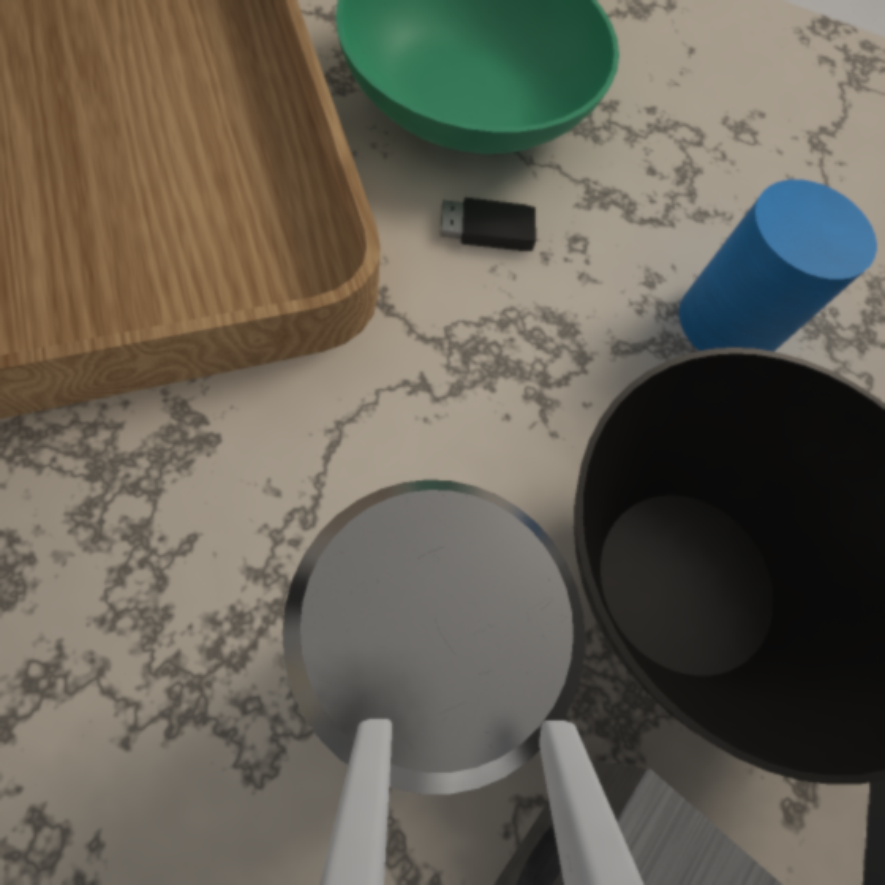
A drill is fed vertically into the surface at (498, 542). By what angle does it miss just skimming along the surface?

Around 90 deg.

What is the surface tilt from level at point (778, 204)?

Around 0 deg.

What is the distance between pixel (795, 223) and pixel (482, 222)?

Around 0.14 metres.

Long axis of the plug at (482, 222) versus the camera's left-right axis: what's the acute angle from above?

Around 2 deg.

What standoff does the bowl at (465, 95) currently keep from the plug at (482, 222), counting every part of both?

Around 0.02 metres.

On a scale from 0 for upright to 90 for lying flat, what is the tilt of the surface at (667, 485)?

Around 29 deg.

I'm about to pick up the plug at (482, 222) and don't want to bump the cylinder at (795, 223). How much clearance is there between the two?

Around 0.08 metres.

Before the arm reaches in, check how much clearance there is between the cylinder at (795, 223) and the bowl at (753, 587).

Around 0.04 metres.

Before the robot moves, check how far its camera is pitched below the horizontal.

Around 66 deg.

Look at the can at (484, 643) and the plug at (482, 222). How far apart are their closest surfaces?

Around 0.17 metres.

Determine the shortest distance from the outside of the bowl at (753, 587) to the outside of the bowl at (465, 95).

Around 0.15 metres.

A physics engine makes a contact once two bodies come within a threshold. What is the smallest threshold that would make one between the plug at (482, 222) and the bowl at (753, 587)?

Around 0.12 metres.

